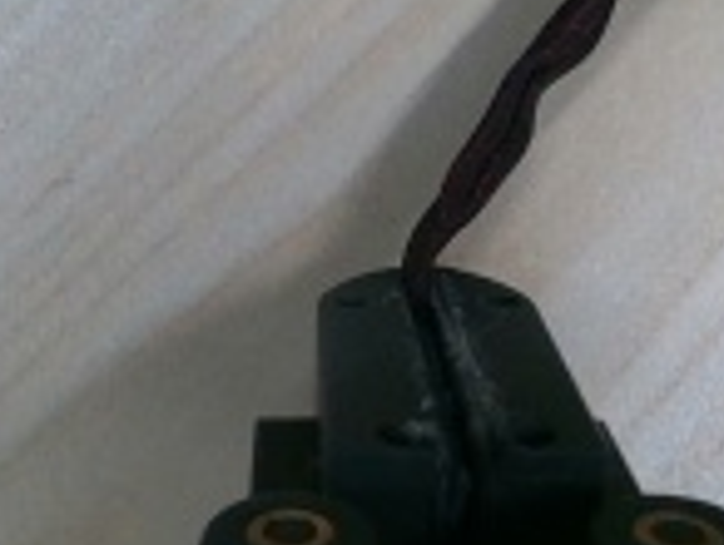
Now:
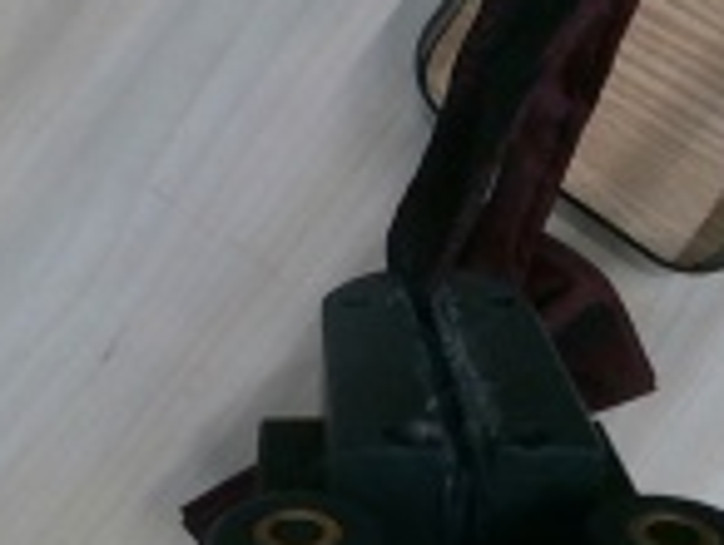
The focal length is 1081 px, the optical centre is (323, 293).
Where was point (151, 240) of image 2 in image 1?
out of view
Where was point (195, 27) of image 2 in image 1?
out of view
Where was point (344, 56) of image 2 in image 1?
out of view
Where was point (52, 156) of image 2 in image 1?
out of view
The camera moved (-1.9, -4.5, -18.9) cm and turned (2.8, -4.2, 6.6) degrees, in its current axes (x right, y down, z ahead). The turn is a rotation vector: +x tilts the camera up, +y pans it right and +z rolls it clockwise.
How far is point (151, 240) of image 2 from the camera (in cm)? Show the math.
Match in image 1: out of view, so can't triangulate
Depth: about 30.5 cm
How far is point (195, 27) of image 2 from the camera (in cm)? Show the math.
Match in image 1: out of view, so can't triangulate
Depth: about 30.6 cm
